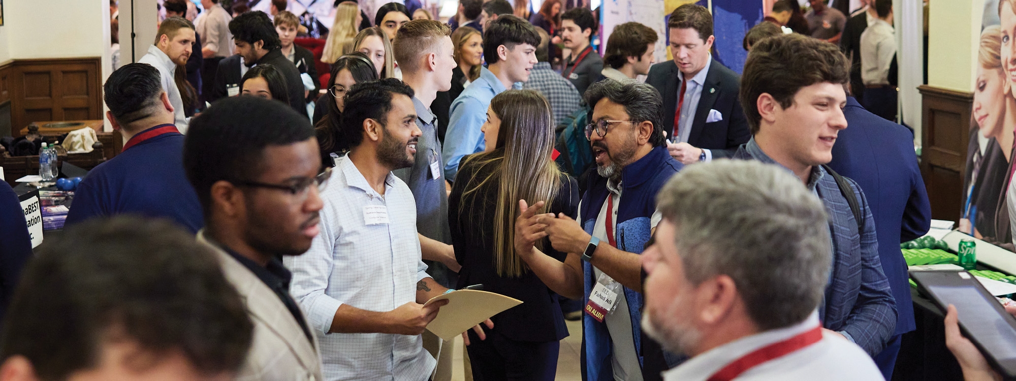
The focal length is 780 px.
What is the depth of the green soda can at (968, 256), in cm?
342.2
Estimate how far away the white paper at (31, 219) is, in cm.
325.2
